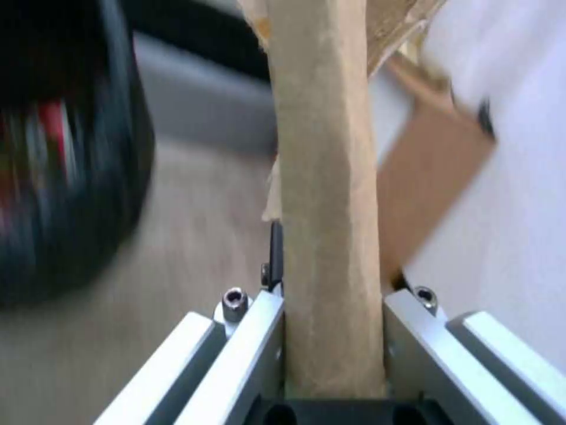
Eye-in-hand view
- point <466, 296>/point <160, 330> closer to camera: Point <160, 330>.
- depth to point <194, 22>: 0.73m.
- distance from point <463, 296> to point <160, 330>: 0.73m.
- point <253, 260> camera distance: 0.71m.
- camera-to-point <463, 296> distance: 0.74m.
